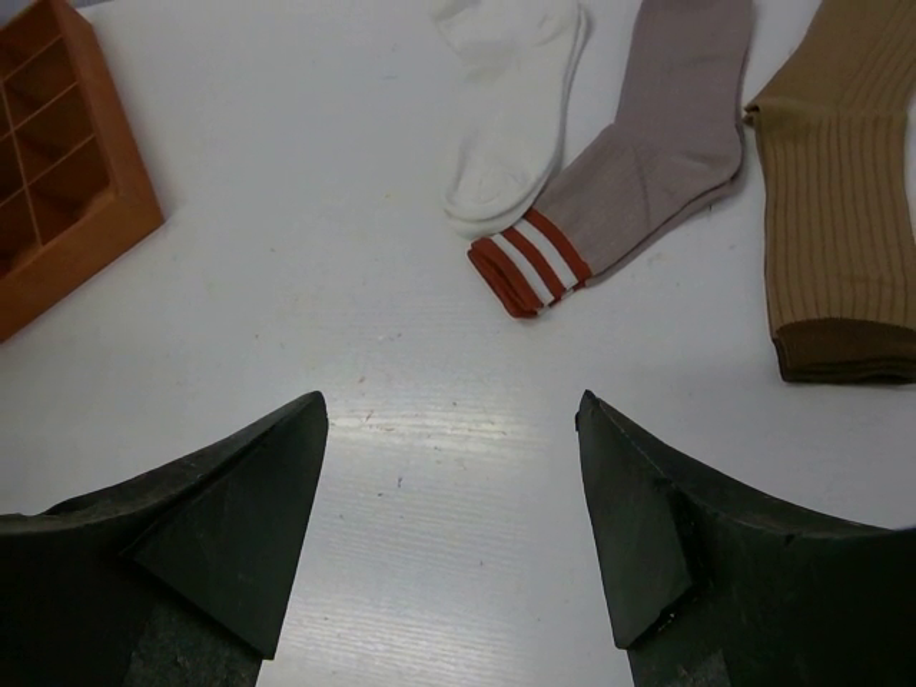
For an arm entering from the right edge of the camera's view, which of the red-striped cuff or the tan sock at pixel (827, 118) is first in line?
the tan sock
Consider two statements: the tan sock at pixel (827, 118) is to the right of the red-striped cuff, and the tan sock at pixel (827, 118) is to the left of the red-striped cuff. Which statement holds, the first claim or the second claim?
the first claim
